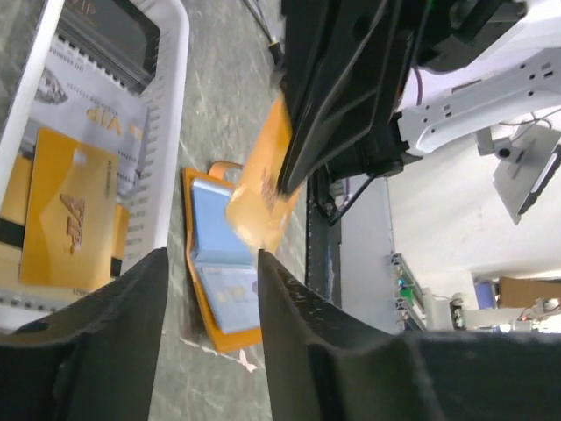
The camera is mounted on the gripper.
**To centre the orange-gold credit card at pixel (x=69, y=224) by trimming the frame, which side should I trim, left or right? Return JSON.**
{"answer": "right"}

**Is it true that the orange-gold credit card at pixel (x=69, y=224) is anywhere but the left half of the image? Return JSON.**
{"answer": "no"}

